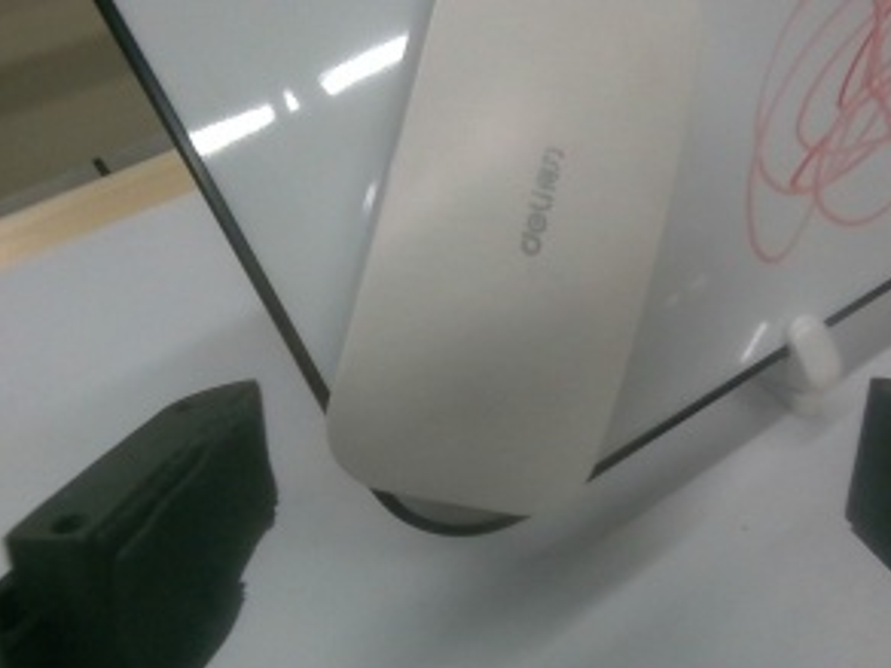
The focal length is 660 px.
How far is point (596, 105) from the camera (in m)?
0.145
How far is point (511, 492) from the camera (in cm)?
14.7
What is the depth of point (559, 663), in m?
0.175
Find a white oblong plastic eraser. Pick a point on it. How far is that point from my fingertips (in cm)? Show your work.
Where the fingertips would meet: pixel (551, 410), depth ≈ 11.4 cm
White oblong plastic eraser: pixel (520, 233), depth ≈ 14.1 cm
Ahead = object depth − fingertip depth = 14.1 − 11.4 = 2.7 cm
Right of the fingertips ≈ -0.4 cm
Down from the fingertips ≈ -3.6 cm
Total distance = √(ahead² + right² + down²) = √(2.7² + (-0.4)² + (-3.6)²) = 4.5 cm
